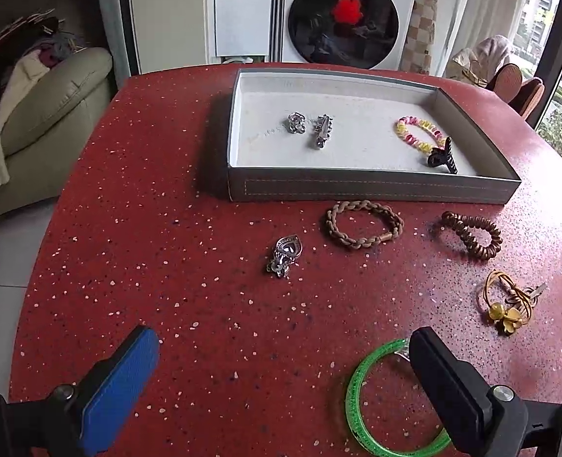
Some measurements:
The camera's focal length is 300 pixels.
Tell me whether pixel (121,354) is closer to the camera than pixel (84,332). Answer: yes
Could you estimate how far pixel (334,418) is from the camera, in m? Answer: around 0.141 metres
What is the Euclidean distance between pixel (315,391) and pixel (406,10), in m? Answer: around 1.490 metres
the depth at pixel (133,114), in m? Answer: around 0.343 metres
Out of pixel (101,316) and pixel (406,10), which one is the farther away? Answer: pixel (406,10)
